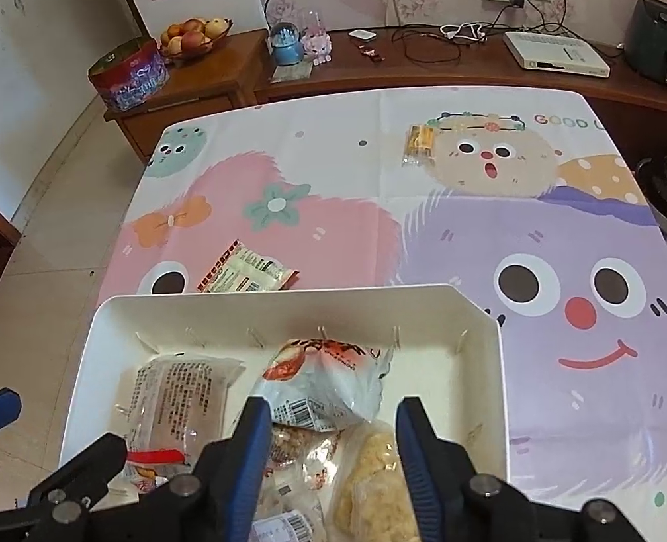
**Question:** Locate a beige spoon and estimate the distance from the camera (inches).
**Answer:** not in frame

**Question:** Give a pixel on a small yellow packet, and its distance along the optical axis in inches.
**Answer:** (421, 145), 18 inches

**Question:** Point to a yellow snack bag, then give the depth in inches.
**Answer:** (378, 496), 9 inches

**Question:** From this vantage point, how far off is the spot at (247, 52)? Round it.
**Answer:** about 45 inches

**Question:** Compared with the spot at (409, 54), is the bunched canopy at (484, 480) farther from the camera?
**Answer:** not found

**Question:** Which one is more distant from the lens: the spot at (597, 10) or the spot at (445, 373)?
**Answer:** the spot at (597, 10)

